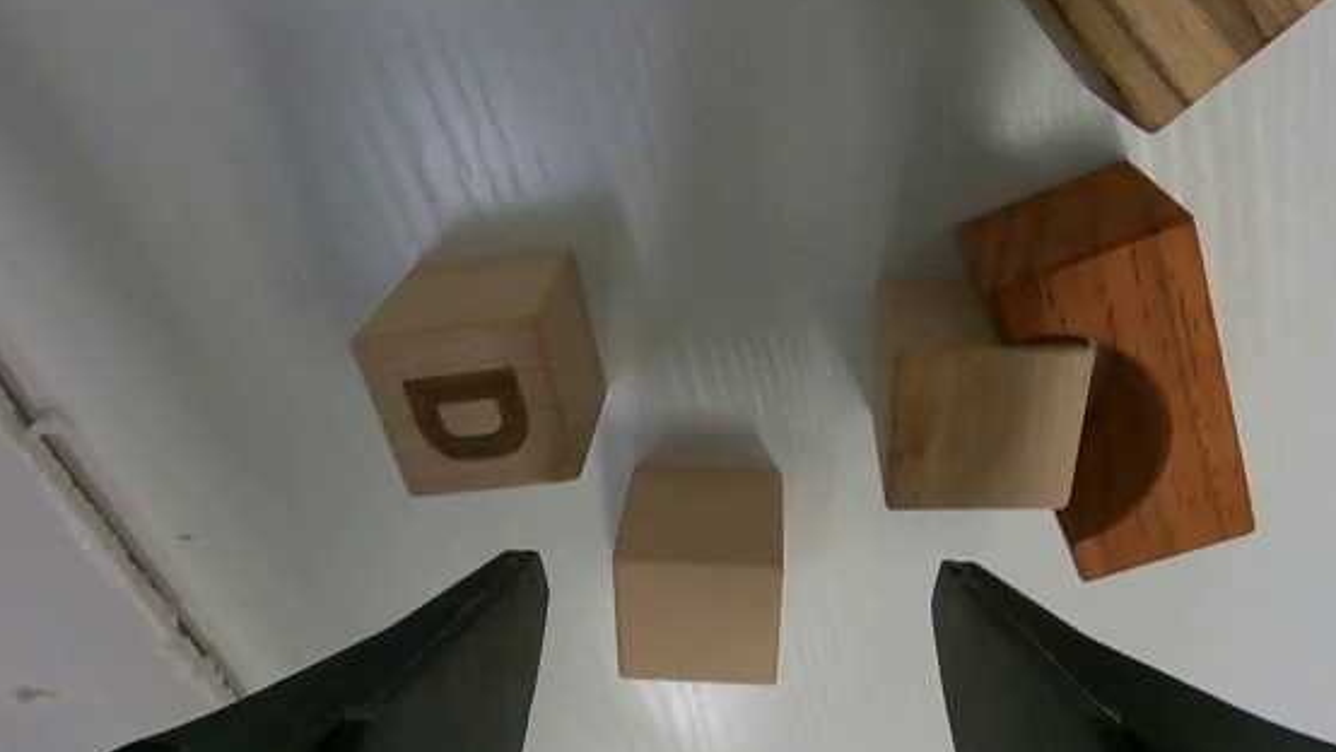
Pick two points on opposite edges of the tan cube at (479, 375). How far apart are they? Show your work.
Real size ≈ 3.8 cm
Edge pixels: (469, 262), (489, 487)
Apparent size = sqrt((489 - 469)^2 + (487 - 262)^2) = 226 px
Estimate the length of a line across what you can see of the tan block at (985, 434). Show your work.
Real size ≈ 3.1 cm
Edge pixels: (985, 312), (985, 507)
Apparent size = 507 - 312 = 195 px
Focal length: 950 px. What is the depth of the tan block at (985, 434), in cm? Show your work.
Depth = focal length * real size / apparent size = 950 * 3.1 / 195 = 15.1 cm
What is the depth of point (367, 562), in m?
0.202
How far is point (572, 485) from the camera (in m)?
0.191
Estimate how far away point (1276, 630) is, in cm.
20.7
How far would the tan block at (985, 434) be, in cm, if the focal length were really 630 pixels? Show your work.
Depth = focal length * real size / apparent size = 630 * 3.1 / 195 = 10.0 cm
